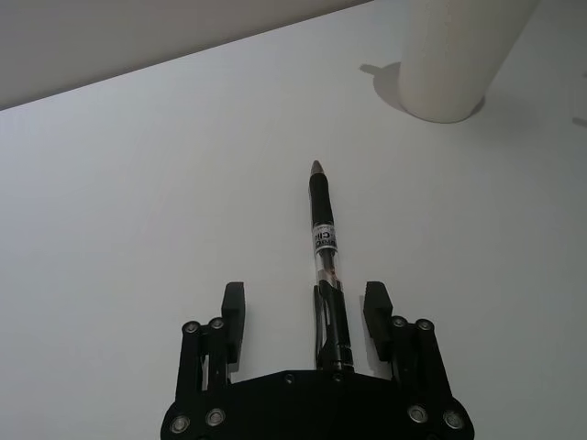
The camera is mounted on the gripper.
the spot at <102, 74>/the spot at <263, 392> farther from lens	The spot at <102, 74>.
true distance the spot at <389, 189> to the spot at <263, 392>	0.160 meters.
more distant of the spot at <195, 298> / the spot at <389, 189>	The spot at <389, 189>.
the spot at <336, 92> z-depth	0.304 meters.
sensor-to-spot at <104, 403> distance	0.150 meters.
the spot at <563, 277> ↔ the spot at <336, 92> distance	0.209 meters.
